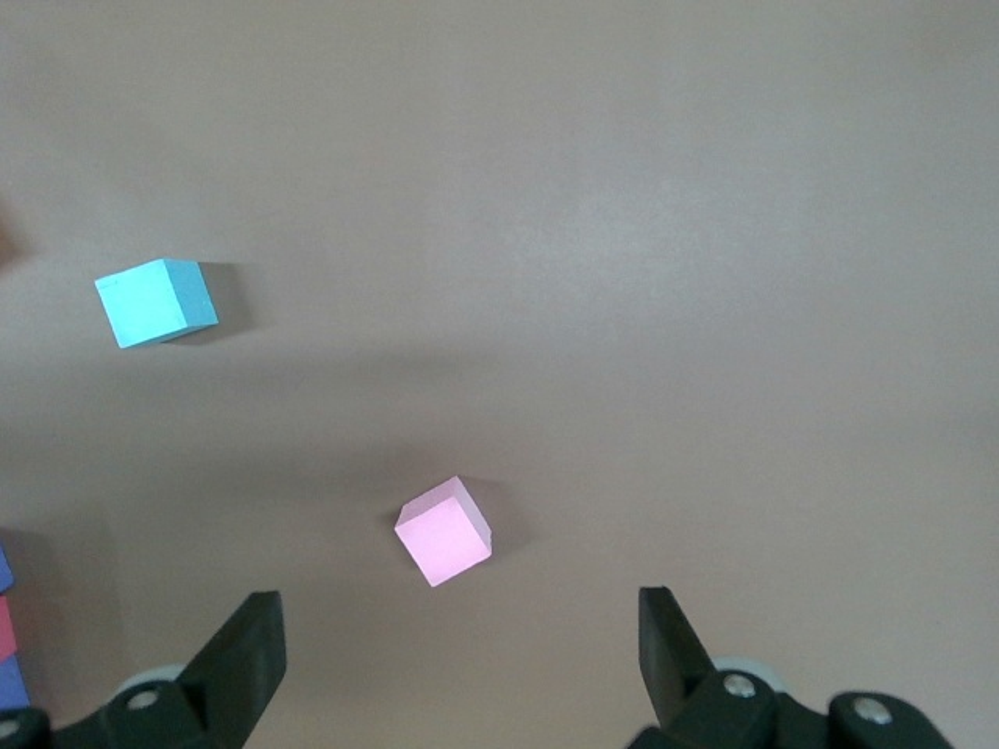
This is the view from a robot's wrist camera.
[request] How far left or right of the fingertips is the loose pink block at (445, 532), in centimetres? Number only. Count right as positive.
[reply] -3.4
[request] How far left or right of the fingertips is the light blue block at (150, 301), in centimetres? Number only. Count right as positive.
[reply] -27.3
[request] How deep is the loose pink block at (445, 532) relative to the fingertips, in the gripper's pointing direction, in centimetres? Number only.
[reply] 33.0
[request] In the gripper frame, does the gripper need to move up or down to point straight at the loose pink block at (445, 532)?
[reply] down
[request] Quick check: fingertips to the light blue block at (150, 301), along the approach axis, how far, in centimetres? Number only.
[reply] 33.8
